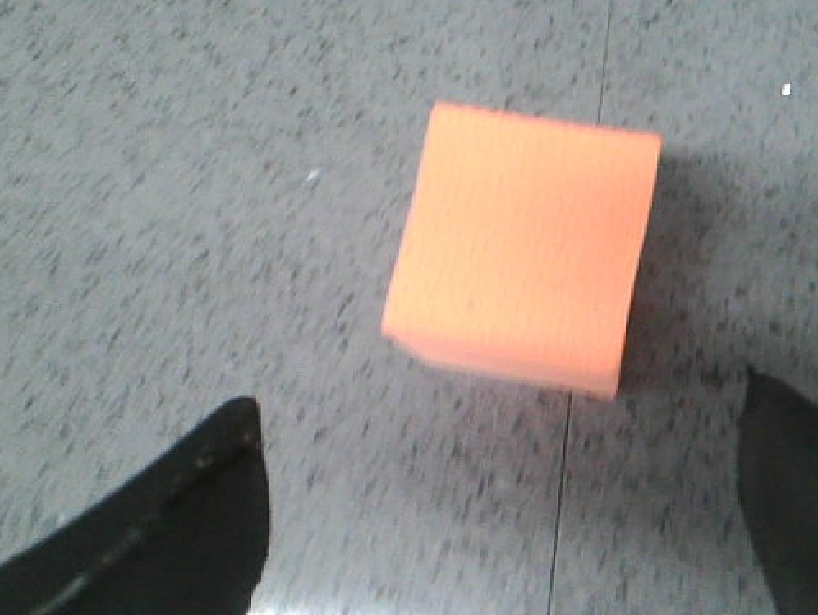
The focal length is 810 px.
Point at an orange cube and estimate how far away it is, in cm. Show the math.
Location: (513, 282)
Edges: (407, 224), (636, 267)
Size in the image = sqrt((636 - 407)**2 + (267 - 224)**2) = 233 px
Actual size ~ 5.8 cm
Depth = focal length * actual size / size in the image = 810 * 5.8 / 233 = 20.2 cm
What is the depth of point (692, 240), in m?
0.261
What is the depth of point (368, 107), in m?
0.286
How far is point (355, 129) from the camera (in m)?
0.284
